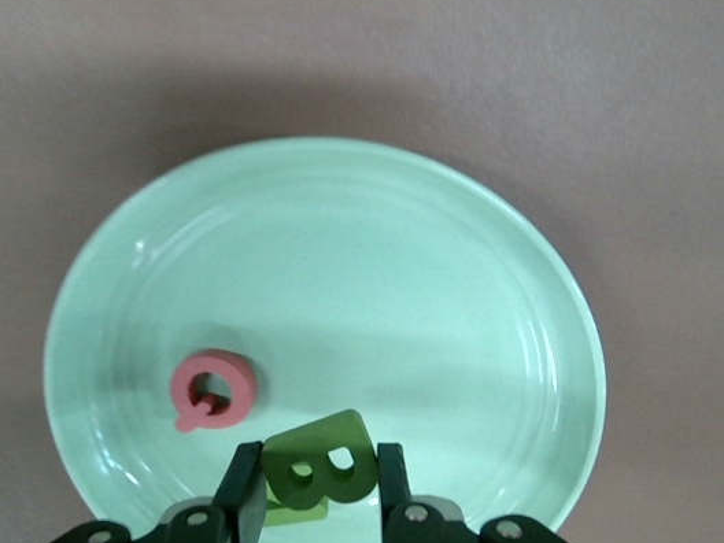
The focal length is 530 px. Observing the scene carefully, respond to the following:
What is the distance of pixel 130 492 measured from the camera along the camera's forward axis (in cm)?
21.0

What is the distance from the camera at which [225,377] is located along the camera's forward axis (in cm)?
20.0

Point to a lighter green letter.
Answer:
(290,513)

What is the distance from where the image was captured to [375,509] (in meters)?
0.223

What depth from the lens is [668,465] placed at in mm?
219

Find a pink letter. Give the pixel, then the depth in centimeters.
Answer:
(214, 392), 20.9 centimeters

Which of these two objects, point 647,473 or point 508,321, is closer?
point 508,321

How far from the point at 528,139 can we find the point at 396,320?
7.9 centimetres

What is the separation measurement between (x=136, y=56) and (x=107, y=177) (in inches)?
1.69

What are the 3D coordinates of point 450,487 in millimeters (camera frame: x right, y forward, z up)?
(36, 218, -89)

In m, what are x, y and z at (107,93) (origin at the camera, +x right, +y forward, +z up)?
(-0.087, 0.179, 0.061)

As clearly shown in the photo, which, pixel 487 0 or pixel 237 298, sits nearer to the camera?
pixel 487 0

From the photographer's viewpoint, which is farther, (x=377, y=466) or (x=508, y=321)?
(x=508, y=321)

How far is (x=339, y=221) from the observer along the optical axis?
0.613 ft

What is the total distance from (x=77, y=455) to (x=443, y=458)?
0.141 m

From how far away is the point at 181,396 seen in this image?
0.671 ft

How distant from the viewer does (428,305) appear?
19.6cm

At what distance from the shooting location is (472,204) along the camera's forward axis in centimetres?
17.1
